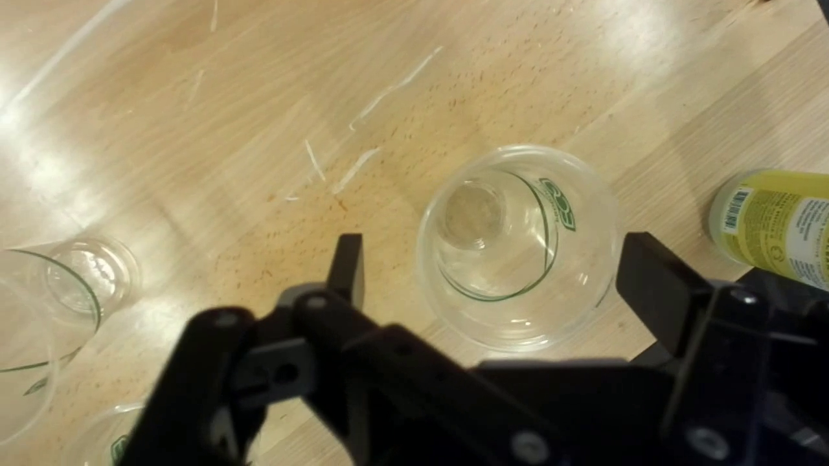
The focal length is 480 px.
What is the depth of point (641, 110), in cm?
32.0
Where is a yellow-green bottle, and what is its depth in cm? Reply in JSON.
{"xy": [774, 223], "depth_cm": 28.4}
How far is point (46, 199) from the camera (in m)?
0.29
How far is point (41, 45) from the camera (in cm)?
27.6
